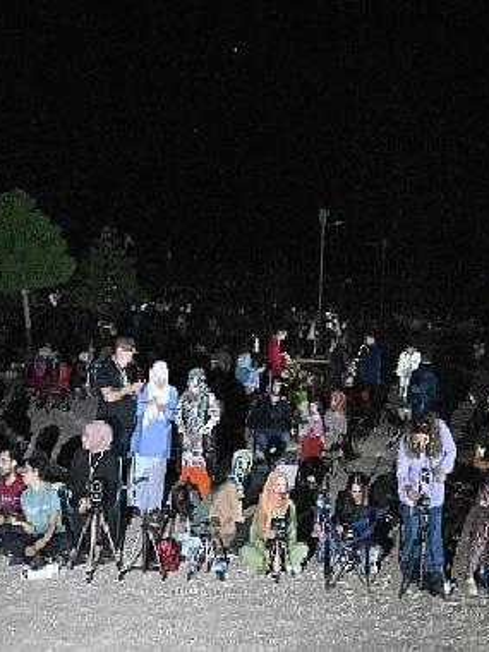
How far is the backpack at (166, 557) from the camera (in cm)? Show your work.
Edges: (168, 537), (168, 572)
Physical size ≈ 28.8 cm
Size in the image = 572 − 537 = 35 px
Focal length ≈ 1200 px
Distance = focal length × physical size ÷ size in the image = 1200 × 28.8 ÷ 35 = 987.4 cm
